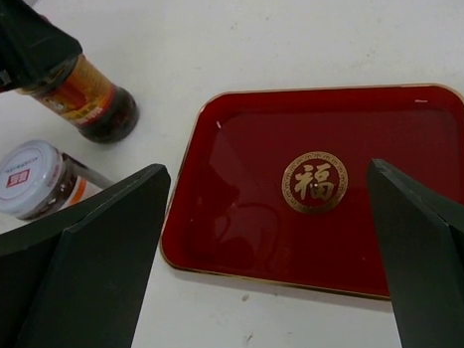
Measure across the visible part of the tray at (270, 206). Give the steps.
Physical span ≈ 16.8 cm
Edge pixels: (312, 89), (321, 290)
Apparent span = √((321 − 312)² + (290 − 89)²) = 201 px
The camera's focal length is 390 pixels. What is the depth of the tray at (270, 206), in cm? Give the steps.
Distance from the camera = focal length × physical span ÷ apparent span = 390 × 16.8 ÷ 201 = 32.6 cm
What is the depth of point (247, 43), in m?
0.440
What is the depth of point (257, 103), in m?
0.378
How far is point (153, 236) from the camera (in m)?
0.131
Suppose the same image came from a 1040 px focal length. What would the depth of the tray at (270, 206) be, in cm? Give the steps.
Distance from the camera = focal length × physical span ÷ apparent span = 1040 × 16.8 ÷ 201 = 86.9 cm
